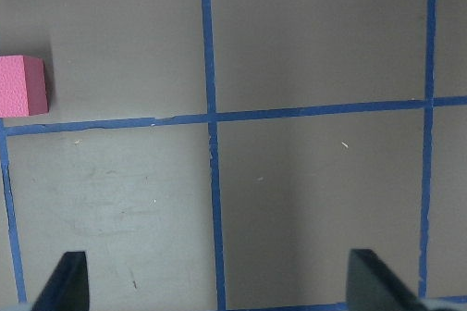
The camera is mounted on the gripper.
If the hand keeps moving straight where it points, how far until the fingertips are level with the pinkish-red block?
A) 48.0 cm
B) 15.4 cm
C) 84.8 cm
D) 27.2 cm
D)
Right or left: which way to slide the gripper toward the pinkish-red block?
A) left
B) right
A)
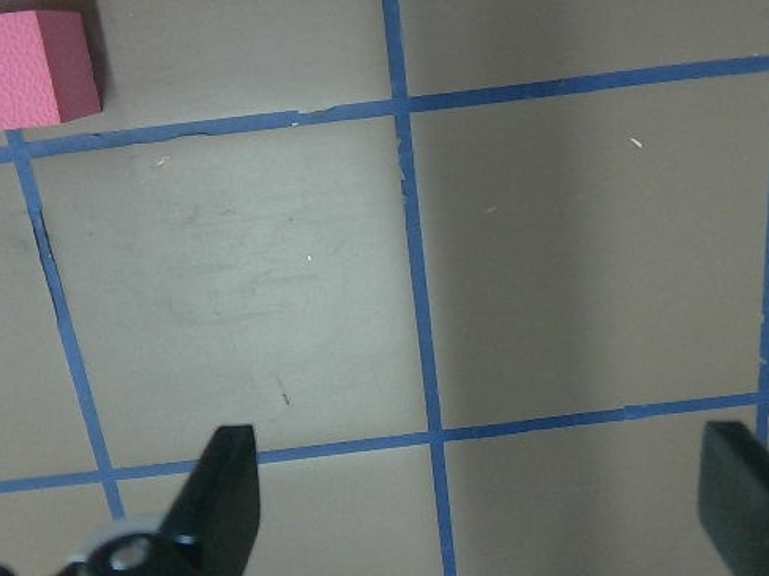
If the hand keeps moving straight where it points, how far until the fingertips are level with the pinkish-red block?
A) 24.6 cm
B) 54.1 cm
A)
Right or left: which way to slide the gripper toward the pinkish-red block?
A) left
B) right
A)
